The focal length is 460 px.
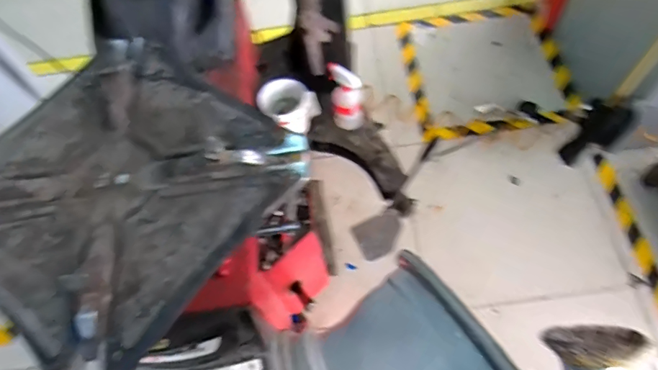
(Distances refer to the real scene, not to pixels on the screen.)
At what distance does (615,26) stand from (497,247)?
0.89m

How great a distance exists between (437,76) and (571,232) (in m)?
0.75

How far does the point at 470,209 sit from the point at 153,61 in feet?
3.59

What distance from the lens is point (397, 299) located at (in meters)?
0.55

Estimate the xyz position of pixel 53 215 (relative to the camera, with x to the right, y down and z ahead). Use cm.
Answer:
(-49.8, 5.5, 82.6)

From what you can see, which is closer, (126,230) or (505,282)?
(126,230)

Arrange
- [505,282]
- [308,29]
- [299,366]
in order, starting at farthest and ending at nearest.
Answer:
[505,282]
[308,29]
[299,366]

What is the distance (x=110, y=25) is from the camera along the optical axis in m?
1.19

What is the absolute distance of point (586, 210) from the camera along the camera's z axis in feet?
4.93

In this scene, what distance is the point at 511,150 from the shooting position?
1.60m

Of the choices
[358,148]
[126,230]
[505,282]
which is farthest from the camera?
[505,282]

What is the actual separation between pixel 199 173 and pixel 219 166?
0.04 m

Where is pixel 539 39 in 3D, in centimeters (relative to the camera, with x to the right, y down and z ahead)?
(83.6, -57.6, 181.4)

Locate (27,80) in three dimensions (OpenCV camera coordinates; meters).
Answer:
(-1.352, -0.467, 2.049)

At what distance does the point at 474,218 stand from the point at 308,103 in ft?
2.32

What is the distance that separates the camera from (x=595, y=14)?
163.8 cm

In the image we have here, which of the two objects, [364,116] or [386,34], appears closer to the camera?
[364,116]

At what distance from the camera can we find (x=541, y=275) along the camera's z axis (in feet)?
4.79

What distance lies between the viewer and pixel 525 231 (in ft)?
5.00

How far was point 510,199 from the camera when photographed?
1.56m

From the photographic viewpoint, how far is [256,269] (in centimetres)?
98.2

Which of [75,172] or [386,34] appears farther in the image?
[386,34]

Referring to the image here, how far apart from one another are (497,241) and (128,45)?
1229 mm
